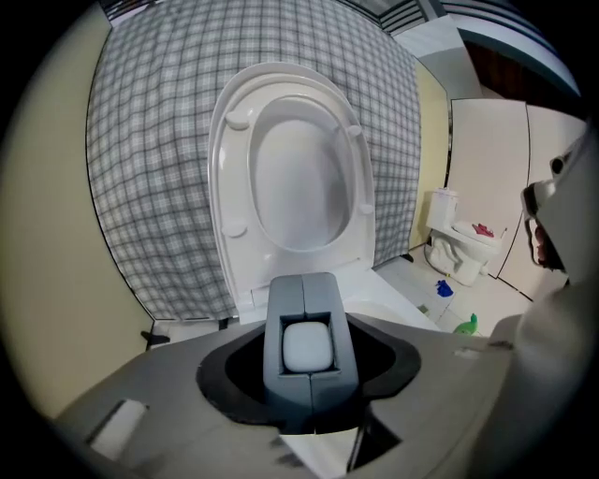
Prompt: Range to the surface at (184,306)?
Response: 54.4 cm

Prompt: How far is the surface at (336,158) from where the picture was taken?
Response: 30.3 cm

Prompt: Where along the depth axis is the surface at (316,178), counting from the camera?
Response: 31.7 cm

Prompt: Is it the surface at (239,277) or the surface at (326,166) that's closer to the camera?
Response: The surface at (239,277)

Prompt: Give the depth of the surface at (255,227) relative to the camera.
Response: 23.9 cm

Prompt: What's the distance between the surface at (326,166) and the surface at (239,277)?
Response: 31.4 cm

Prompt: What is the distance between the surface at (316,178) and the surface at (255,183), measured point to point?
Response: 14.3 cm

